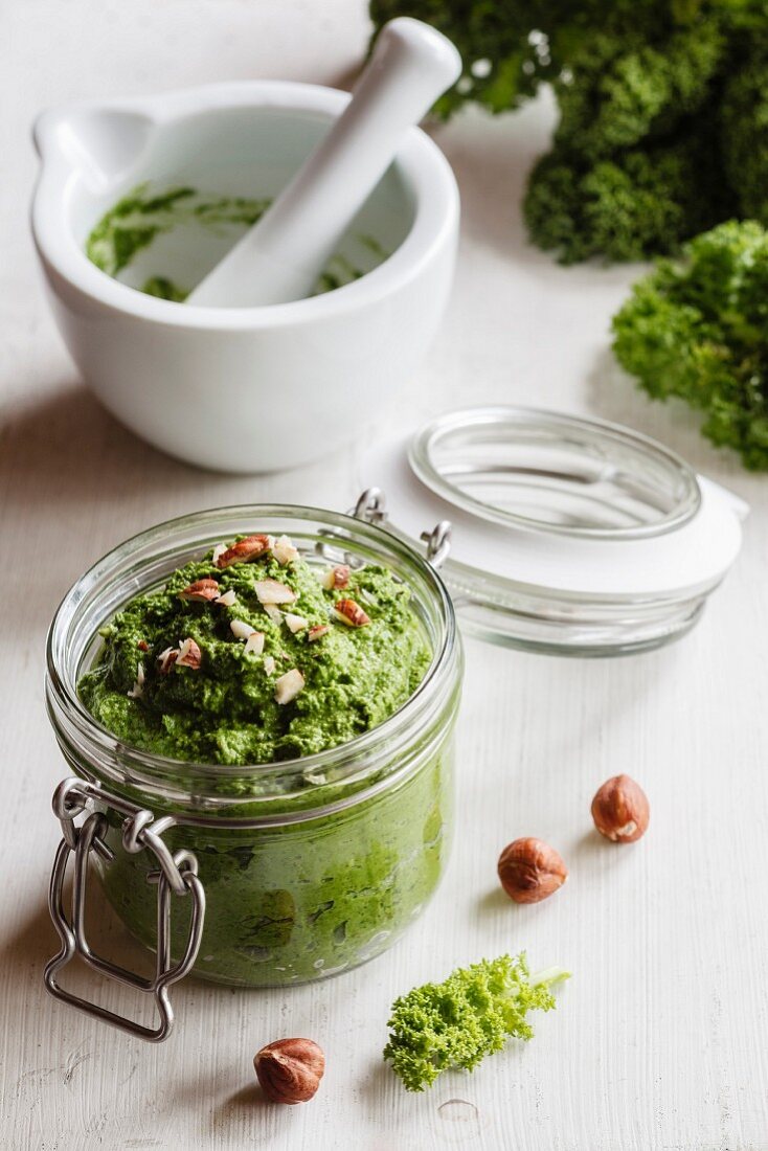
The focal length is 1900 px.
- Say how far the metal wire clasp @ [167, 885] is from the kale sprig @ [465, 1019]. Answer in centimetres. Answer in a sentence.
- Taking depth into account, the metal wire clasp @ [167, 885] and the kale sprig @ [465, 1019] are 8.3 cm apart.
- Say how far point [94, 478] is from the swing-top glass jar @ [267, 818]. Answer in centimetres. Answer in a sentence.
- Taking depth into account, point [94, 478] and the swing-top glass jar @ [267, 818] are 22.6 cm apart.
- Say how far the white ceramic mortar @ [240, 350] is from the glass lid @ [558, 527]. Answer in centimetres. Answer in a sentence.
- Taking depth into account, the white ceramic mortar @ [240, 350] and the glass lid @ [558, 527] are 10.8 cm apart.
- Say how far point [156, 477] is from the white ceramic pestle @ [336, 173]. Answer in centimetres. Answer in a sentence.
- Taking depth into account, point [156, 477] and the white ceramic pestle @ [336, 173] are 11.7 cm apart.
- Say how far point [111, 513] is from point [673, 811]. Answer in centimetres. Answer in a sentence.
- Taking depth into account, point [111, 513] and point [673, 811] are 21.1 cm apart.
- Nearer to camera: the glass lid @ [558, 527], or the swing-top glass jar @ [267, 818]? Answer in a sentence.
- Measured from the camera, the closer of the glass lid @ [558, 527] and the swing-top glass jar @ [267, 818] is the swing-top glass jar.
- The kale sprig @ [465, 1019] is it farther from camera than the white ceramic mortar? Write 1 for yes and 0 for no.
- 0
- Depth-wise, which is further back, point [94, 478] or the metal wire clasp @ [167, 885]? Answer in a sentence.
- Ranking point [94, 478] and the metal wire clasp @ [167, 885] by depth, the farther comes out as point [94, 478].
